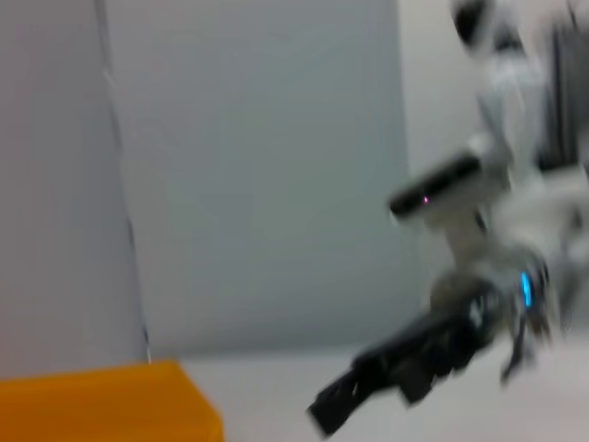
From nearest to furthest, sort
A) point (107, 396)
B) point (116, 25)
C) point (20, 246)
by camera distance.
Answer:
point (107, 396)
point (20, 246)
point (116, 25)

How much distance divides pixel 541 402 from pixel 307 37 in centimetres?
52.2

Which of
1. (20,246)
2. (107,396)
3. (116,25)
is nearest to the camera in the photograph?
(107,396)

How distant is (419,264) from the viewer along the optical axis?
1022 mm

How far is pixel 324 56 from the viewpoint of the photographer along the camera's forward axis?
86.1 cm

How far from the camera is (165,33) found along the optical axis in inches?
33.41

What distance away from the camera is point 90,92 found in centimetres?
78.5

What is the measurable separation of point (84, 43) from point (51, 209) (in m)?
0.21

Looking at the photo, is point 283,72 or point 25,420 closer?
point 25,420

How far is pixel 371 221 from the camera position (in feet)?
2.93

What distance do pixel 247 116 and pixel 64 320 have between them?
34.9 cm

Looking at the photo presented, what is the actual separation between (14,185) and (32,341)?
0.16m

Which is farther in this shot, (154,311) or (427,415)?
(154,311)

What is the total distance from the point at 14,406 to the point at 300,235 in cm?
44.8

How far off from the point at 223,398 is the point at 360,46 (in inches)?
19.15

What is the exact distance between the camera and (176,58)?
33.62 inches

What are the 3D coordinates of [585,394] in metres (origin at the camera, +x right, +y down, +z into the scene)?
(0.314, 0.188, 0.718)

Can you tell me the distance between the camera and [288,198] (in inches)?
34.86

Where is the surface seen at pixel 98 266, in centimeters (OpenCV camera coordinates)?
(-24.1, 5.6, 79.8)

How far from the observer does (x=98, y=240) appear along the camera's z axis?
80.0 centimetres

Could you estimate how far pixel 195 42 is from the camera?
0.85 m

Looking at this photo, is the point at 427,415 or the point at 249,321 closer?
the point at 427,415

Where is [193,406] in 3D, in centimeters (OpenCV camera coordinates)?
(-8.5, 15.6, 54.8)
